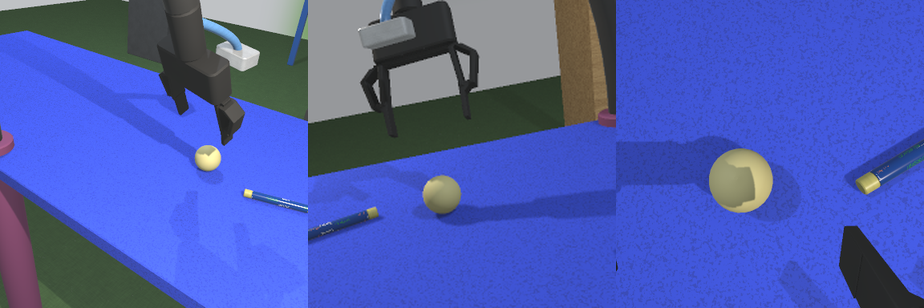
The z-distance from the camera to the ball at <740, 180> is 186 mm.
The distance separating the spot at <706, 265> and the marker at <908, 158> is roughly 204 mm.
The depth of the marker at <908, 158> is 224 mm.
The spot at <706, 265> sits 229 mm from the camera.
